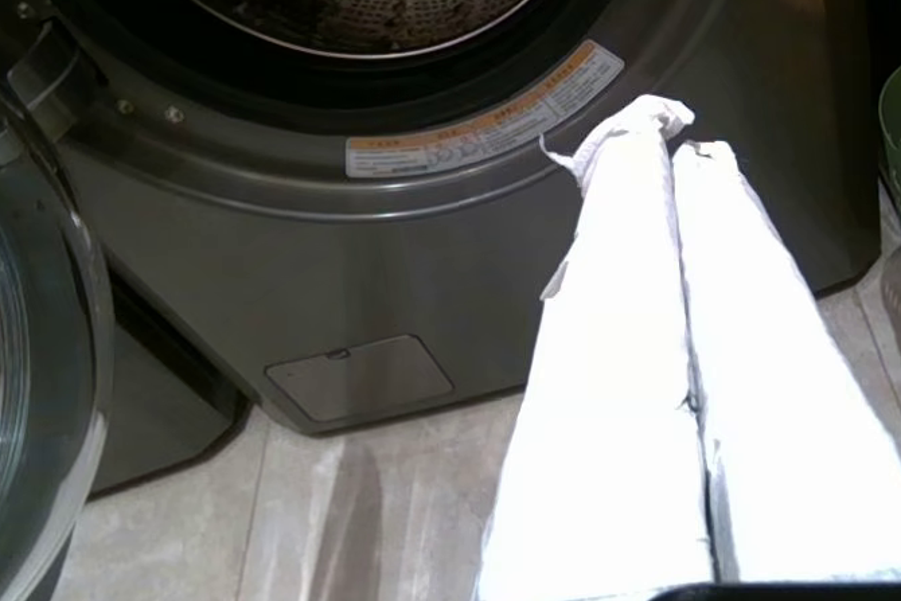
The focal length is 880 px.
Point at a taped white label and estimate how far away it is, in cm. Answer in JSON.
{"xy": [422, 152], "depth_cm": 71.0}
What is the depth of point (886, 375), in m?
0.810
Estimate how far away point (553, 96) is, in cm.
69.6
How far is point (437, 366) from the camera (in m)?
0.857
